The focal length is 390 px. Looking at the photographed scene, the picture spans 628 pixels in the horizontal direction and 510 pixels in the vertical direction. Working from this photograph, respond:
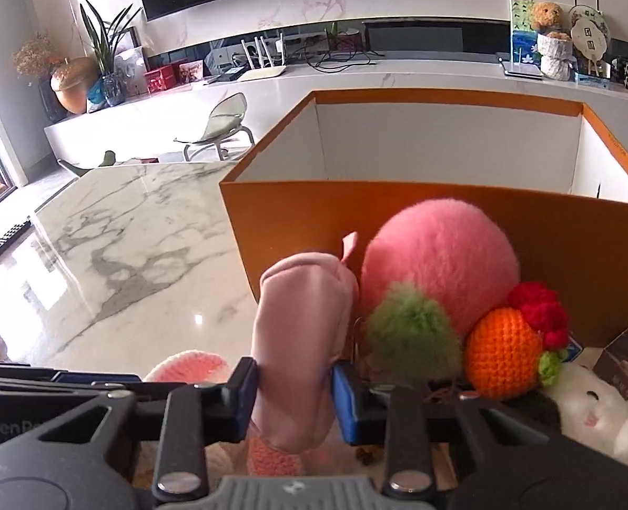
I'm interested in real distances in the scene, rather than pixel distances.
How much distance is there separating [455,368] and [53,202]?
28.51 inches

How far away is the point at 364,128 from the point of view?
40.2cm

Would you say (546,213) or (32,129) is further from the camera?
(32,129)

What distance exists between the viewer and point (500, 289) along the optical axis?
0.158 metres

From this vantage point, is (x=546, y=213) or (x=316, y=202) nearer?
(x=546, y=213)

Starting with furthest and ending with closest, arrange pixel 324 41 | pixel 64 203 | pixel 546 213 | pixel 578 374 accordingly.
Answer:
1. pixel 324 41
2. pixel 64 203
3. pixel 546 213
4. pixel 578 374

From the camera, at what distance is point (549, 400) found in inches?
5.24

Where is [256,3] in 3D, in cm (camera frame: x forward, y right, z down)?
(148.3, -24.1, -112.5)

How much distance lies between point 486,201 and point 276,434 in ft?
0.510

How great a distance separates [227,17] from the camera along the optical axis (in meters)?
1.565

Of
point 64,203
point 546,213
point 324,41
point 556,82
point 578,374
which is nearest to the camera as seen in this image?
point 578,374

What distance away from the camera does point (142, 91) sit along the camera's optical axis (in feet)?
6.171

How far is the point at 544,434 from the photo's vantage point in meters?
0.065

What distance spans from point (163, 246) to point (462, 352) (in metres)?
0.350

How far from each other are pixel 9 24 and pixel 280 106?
2090 mm

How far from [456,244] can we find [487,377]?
5.8 cm

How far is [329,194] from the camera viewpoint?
0.735 feet

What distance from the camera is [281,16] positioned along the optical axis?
4.920 ft

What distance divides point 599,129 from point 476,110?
12.8cm

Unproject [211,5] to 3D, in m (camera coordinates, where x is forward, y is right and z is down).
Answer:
(1.541, -0.465, -1.183)

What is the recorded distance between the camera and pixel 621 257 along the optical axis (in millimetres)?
183

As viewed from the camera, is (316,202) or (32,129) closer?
(316,202)

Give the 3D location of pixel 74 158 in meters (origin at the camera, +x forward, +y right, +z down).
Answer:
(2.111, -1.503, -0.633)
